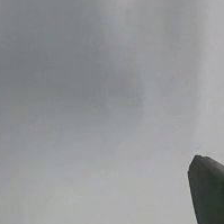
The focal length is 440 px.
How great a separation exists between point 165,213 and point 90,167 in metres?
0.043

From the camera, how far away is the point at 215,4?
0.165 m

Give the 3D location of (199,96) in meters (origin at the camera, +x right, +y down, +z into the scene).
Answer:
(0.034, -0.006, 0.179)

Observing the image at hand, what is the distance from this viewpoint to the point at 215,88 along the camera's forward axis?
0.179 meters

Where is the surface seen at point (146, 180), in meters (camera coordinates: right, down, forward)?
(0.014, 0.029, 0.190)

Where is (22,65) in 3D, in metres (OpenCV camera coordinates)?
(-0.033, -0.017, 0.160)

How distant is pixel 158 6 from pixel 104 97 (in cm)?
3.9

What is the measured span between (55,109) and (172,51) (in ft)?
0.163

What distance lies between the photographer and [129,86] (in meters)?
0.172

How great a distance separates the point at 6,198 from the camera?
0.593 feet

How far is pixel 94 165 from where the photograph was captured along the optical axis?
0.600ft

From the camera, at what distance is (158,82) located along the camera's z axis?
173 millimetres

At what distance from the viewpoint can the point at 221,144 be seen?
0.190 m

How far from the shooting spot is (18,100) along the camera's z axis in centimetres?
16.5

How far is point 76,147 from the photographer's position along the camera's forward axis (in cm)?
17.8
